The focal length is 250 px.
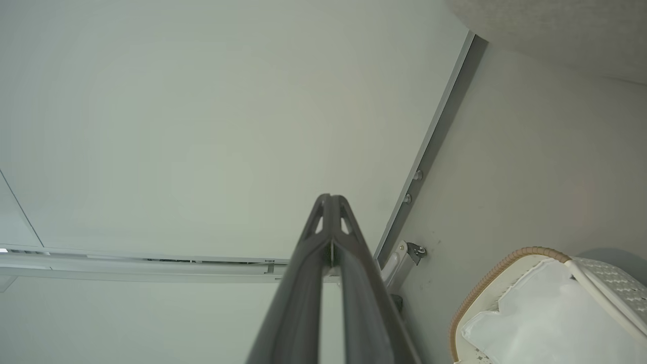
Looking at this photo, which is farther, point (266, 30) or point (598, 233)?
point (266, 30)

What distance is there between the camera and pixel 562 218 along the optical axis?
41.6 cm

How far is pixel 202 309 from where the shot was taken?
0.689 m

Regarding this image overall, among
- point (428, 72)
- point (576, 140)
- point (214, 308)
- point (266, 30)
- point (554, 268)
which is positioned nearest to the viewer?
point (554, 268)

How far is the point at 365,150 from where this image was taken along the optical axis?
723 mm

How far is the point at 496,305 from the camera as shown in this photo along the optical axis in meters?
0.413

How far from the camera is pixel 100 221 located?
2.367 feet

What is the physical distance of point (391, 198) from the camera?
0.832m

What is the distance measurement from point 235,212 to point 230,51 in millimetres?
462

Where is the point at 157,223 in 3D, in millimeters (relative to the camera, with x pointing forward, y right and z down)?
(760, -513, 131)

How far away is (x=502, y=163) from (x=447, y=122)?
0.796ft

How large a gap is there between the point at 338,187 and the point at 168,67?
53.9 cm

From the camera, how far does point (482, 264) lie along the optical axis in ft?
1.875

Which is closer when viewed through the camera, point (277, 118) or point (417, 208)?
point (277, 118)

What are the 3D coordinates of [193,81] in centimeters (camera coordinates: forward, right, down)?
(56.8, -30.0, -23.4)

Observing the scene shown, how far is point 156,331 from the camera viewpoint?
616 millimetres

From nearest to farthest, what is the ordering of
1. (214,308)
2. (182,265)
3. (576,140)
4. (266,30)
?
(576,140)
(266,30)
(214,308)
(182,265)

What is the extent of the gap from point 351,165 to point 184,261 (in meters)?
0.668

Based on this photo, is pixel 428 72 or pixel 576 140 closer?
pixel 576 140

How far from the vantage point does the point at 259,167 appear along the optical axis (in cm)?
71.4

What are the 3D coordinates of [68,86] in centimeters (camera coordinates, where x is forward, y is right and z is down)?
(52.7, -57.3, -21.4)

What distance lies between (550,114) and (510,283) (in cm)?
32.4

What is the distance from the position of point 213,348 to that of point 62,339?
13.91 inches
